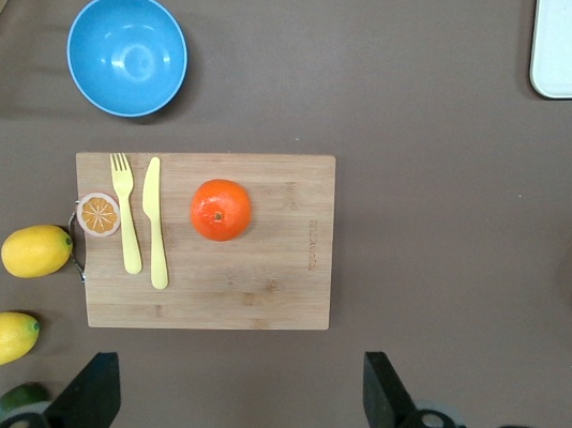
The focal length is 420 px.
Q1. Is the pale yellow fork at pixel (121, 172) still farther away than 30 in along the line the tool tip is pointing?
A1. No.

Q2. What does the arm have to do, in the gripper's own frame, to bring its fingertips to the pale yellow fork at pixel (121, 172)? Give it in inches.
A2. Left: 6.9 in; up: 2.8 in; forward: 14.3 in.

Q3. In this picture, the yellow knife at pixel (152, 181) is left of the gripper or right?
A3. Left.

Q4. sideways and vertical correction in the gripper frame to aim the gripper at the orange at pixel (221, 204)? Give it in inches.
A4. Left: 1.8 in; up: 1.3 in.

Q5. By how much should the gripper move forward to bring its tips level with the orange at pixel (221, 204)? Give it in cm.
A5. ~31.8 cm.

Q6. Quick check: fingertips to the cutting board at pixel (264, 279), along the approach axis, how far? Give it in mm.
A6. ~383 mm.

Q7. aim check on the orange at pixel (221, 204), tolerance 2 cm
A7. No.

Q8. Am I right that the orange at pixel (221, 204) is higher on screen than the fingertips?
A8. Yes.

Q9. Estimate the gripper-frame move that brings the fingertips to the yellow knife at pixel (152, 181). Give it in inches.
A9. Left: 5.4 in; up: 2.4 in; forward: 14.5 in.

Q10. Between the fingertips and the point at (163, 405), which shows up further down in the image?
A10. The point at (163, 405).

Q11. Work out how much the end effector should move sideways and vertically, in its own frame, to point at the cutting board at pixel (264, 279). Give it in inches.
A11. Right: 0.1 in; down: 2.8 in.

